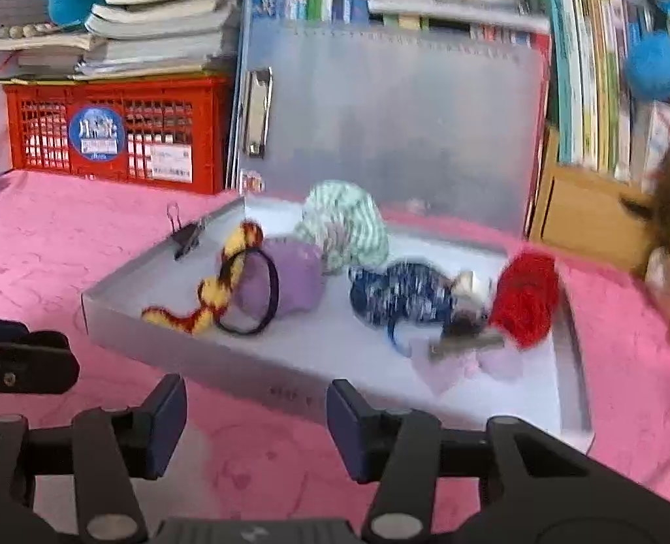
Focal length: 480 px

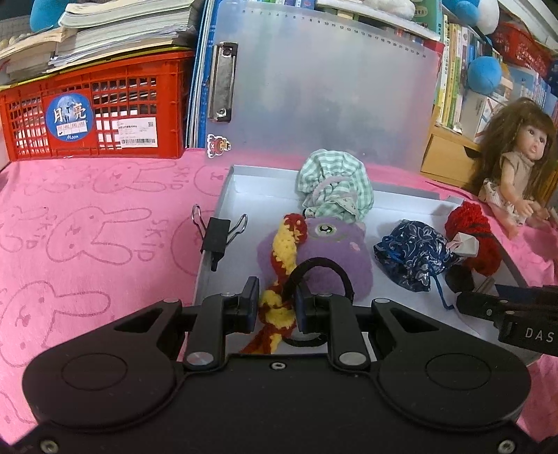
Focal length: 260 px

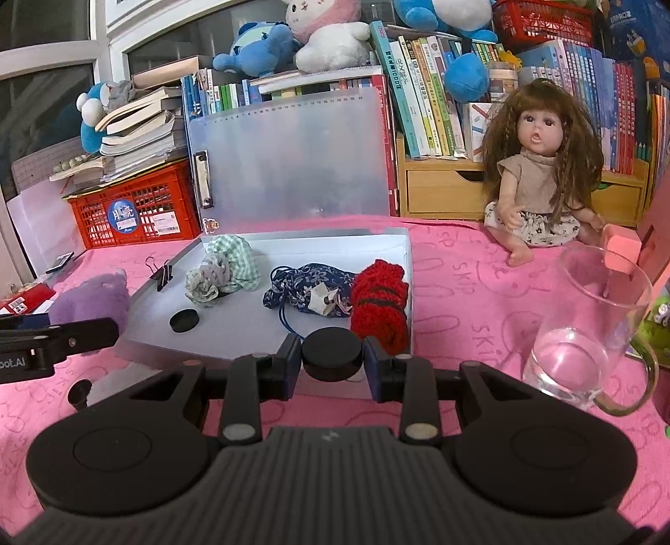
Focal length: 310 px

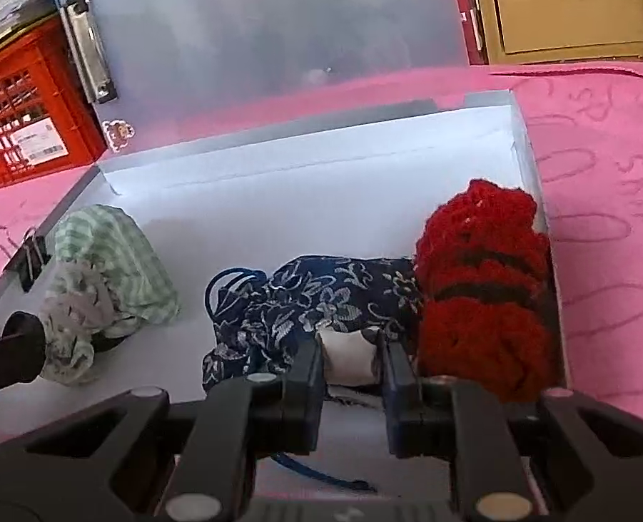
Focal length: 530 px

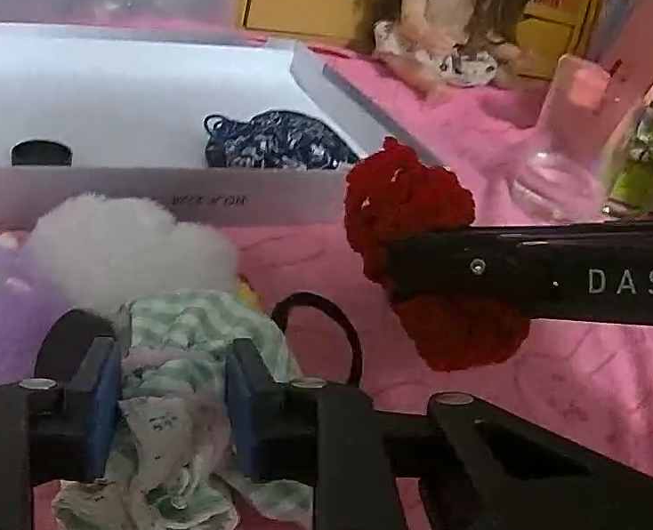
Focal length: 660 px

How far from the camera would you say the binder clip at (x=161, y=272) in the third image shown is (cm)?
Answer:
Approximately 35.4 cm.
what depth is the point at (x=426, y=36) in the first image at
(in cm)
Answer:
Approximately 46.2 cm.
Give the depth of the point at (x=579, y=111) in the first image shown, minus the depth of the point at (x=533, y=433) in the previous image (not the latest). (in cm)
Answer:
42.2 cm.
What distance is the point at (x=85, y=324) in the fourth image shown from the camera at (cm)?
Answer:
Approximately 23.7 cm.
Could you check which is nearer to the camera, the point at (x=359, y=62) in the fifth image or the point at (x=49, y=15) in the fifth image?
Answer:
The point at (x=49, y=15) in the fifth image.
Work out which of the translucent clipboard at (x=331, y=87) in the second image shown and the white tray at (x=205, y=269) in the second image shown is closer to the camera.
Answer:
The white tray.
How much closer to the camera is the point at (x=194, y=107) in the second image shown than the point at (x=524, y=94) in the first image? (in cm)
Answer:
14.1 cm.
